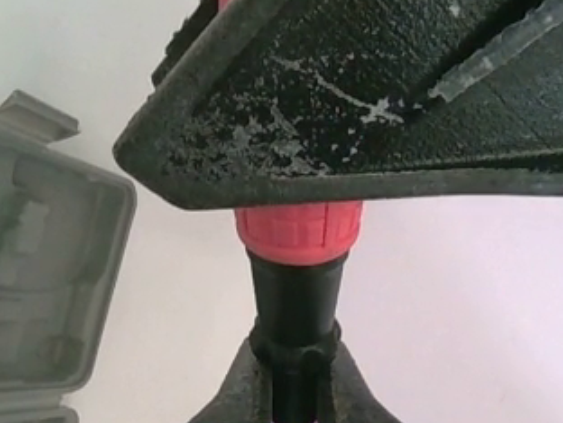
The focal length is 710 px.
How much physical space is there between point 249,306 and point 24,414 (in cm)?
29.4

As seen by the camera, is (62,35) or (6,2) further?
(62,35)

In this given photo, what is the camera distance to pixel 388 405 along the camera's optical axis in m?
0.634

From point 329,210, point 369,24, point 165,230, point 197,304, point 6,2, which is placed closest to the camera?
point 369,24

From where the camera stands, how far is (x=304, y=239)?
10.4 cm

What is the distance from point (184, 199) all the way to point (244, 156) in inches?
0.42

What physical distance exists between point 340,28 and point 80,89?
0.326m

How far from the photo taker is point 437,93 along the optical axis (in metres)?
0.081

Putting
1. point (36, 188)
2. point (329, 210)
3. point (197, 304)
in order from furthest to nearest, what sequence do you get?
point (197, 304), point (36, 188), point (329, 210)

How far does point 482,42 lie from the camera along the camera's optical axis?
7.8 centimetres

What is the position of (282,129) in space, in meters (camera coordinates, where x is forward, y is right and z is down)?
(0.085, 0.000, -0.010)

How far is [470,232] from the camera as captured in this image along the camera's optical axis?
639 mm

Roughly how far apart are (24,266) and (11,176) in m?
0.049

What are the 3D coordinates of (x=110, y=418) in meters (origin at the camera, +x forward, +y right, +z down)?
(0.463, -0.113, 0.138)

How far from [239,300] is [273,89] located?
1.750 ft

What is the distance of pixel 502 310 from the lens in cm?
61.5

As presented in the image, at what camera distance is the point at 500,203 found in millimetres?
634

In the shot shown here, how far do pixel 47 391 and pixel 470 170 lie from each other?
0.332 meters

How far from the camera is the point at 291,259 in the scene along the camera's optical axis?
10.6cm

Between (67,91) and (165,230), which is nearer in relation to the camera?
(67,91)

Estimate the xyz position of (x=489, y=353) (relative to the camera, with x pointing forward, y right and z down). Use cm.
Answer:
(61.1, 18.5, 12.6)

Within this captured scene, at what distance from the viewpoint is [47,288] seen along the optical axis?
1.241ft

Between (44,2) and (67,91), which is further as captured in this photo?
(67,91)
